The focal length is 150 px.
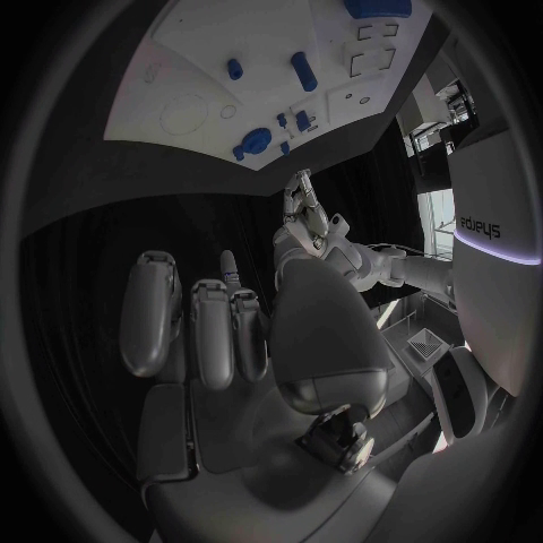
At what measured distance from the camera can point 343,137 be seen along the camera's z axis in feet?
1.22

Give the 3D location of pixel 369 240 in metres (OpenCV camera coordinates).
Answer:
(0.998, -0.239, 1.286)

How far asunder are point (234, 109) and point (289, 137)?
17.7cm

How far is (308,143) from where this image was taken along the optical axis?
359 mm

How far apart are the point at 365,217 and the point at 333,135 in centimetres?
117.2

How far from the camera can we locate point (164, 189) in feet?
0.90

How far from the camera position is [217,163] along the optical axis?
29.6 centimetres

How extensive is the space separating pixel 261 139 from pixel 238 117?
7.4cm

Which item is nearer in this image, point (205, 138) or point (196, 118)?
point (196, 118)

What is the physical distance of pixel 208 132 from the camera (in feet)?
0.62

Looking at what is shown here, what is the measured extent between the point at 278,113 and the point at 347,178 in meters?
1.25

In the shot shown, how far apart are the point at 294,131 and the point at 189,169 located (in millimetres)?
234

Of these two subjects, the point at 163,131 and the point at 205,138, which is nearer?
the point at 163,131

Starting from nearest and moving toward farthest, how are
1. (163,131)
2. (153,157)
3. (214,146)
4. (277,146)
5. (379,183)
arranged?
1. (163,131)
2. (153,157)
3. (214,146)
4. (277,146)
5. (379,183)

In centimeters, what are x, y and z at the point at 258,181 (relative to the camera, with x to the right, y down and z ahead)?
(-3.5, -27.2, 53.9)

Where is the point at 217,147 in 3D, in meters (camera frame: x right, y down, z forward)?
(-0.093, -0.183, 0.237)

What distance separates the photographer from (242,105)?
16.5 cm

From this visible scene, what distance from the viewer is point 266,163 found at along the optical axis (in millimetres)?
400

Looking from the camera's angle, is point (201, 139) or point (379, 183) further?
point (379, 183)

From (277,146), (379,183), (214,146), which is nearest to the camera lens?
(214,146)

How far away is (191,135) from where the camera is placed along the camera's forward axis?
0.575 feet

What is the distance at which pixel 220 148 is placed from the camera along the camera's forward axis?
9.58 inches
